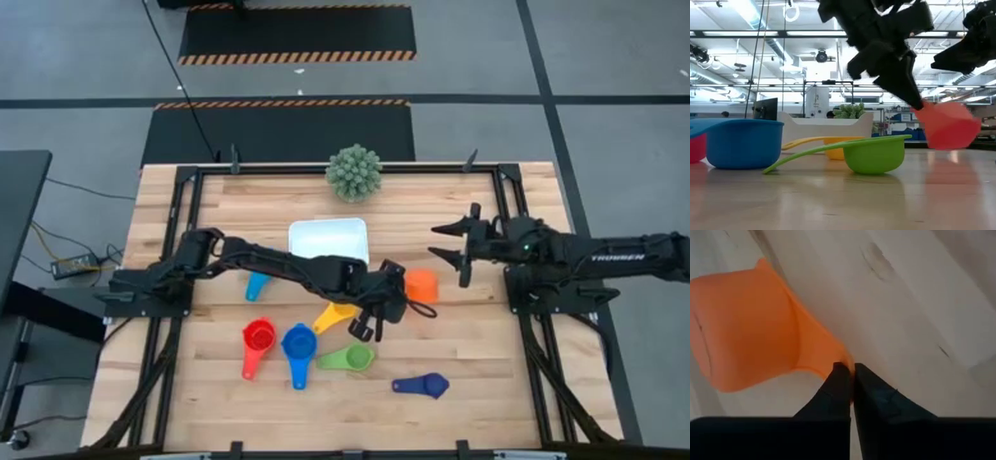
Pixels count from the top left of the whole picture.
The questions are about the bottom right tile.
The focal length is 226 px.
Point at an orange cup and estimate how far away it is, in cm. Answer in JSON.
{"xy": [743, 333], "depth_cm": 12.1}
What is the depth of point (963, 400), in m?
0.154
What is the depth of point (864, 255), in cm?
19.3
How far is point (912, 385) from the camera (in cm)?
16.6
